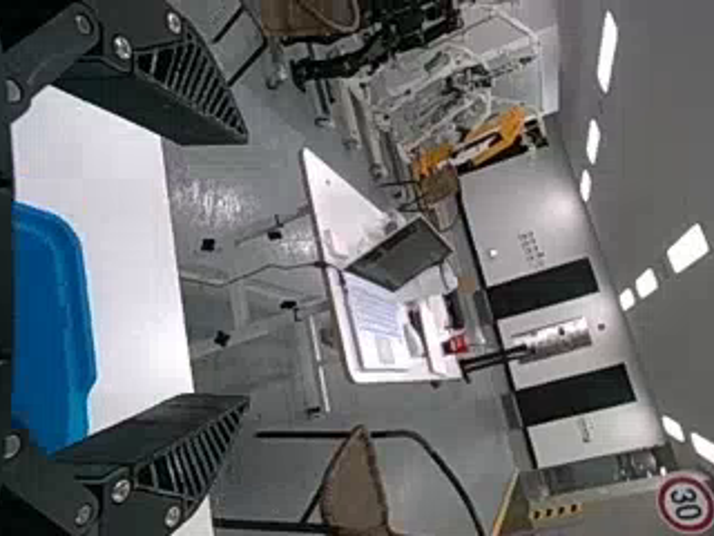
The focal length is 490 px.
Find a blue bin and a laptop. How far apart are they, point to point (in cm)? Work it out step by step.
Blue bin: pixel (52, 362), depth: about 31.6 cm
Laptop: pixel (413, 249), depth: about 129.8 cm
Gap across the image: about 25.0 cm
Depth gap = 129.8 - 31.6 = 98.2 cm
Straight-line distance = sqrt(gap across the image^2 + depth gap^2) = sqrt(25.0^2 + 98.2^2) = 101.3 cm
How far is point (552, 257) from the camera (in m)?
8.796
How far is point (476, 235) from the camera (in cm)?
890.6
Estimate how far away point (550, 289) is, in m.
8.850
